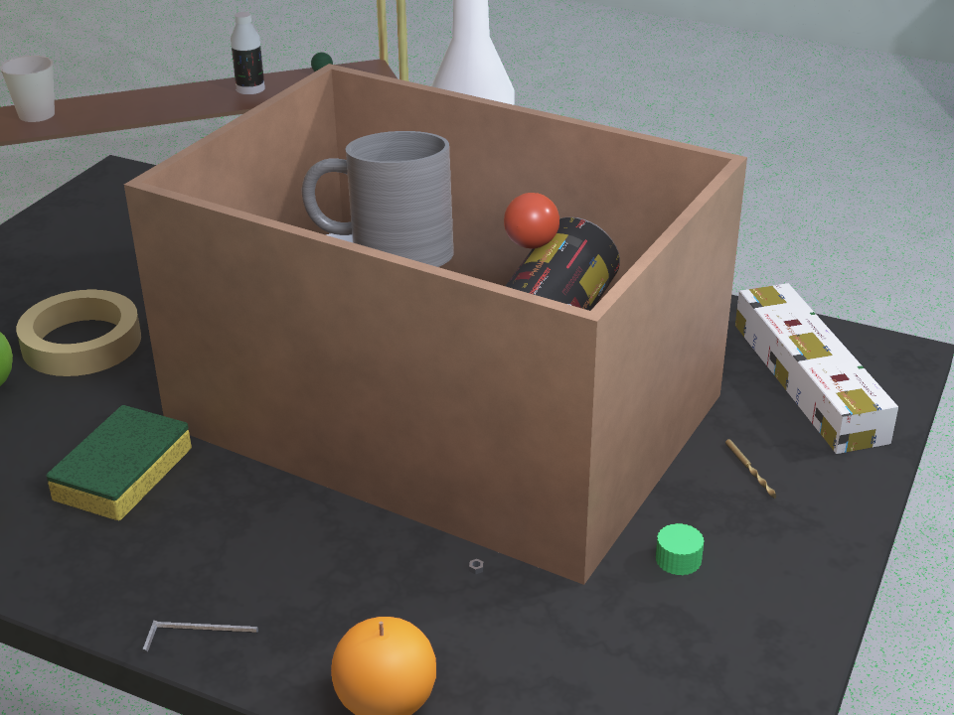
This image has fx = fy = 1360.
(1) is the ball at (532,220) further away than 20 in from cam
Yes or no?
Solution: Yes
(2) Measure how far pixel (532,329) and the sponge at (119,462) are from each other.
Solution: Approximately 14.3 in
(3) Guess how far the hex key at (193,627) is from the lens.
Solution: Approximately 36.3 in
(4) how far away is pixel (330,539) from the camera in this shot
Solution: Approximately 39.3 in
